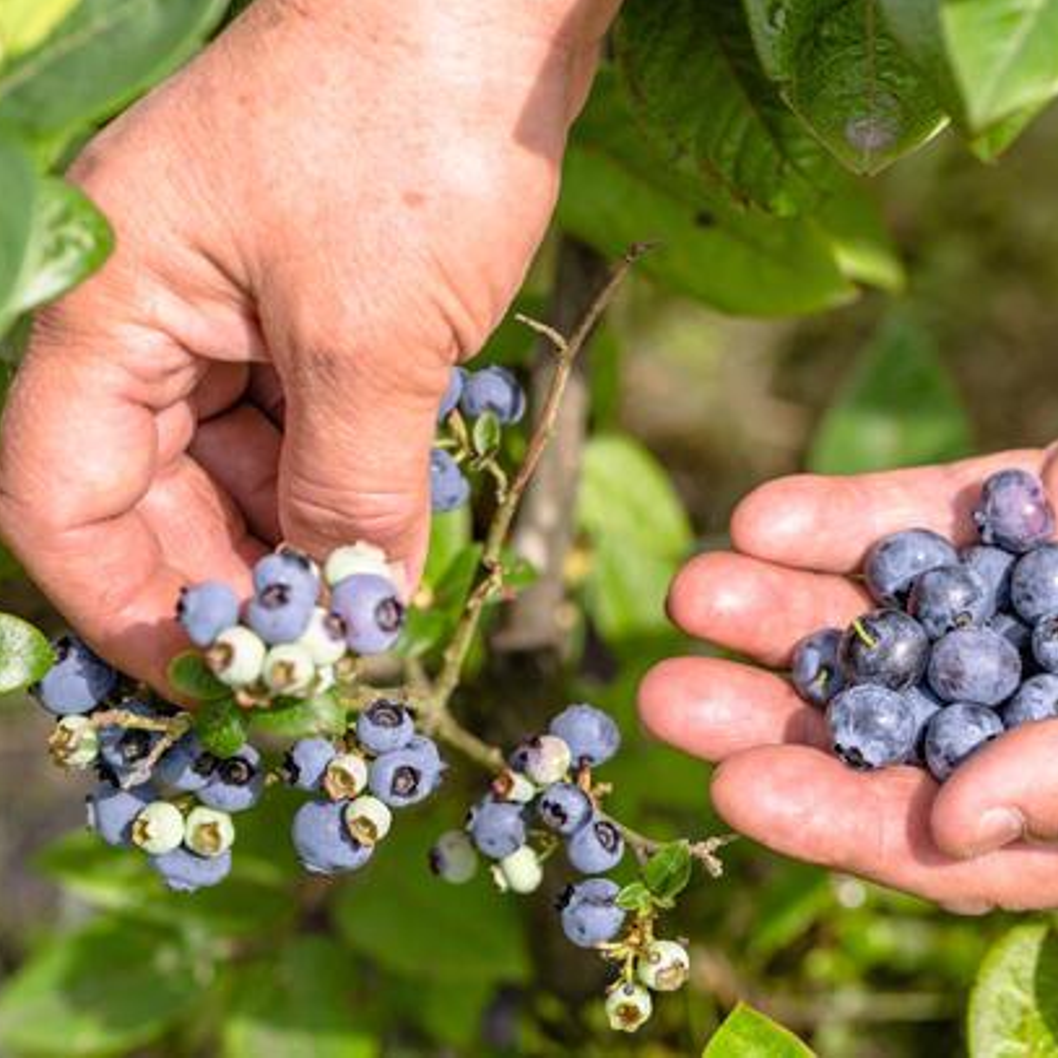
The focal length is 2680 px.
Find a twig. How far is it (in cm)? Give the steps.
Position in the image: (503, 521)
Opposite edges: (440, 734), (638, 245)
Apparent span = √((638 − 440)² + (734 − 245)²) = 528 px
Real span ≈ 11.8 cm
Distance = focal length × real span / apparent span = 2680 × 11.8 / 528 = 59.9 cm
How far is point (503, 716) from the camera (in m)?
0.753
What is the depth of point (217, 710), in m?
0.539
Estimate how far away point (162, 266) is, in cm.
54.4
